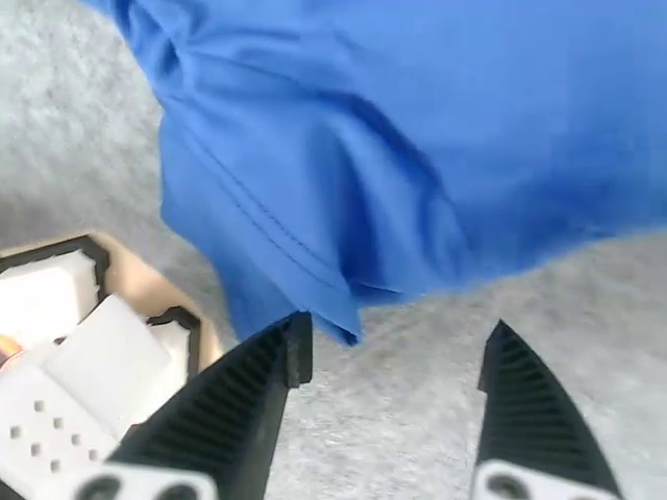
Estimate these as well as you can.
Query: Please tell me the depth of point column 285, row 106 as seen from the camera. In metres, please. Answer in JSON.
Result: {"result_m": 0.170}
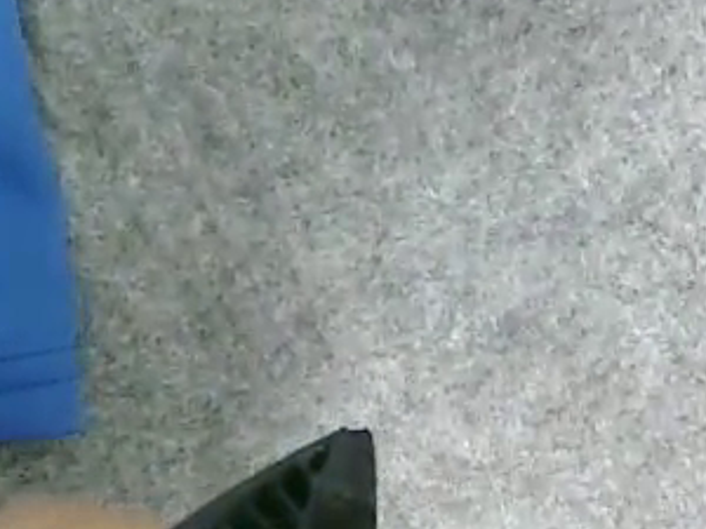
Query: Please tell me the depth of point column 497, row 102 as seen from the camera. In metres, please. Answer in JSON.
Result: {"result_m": 0.235}
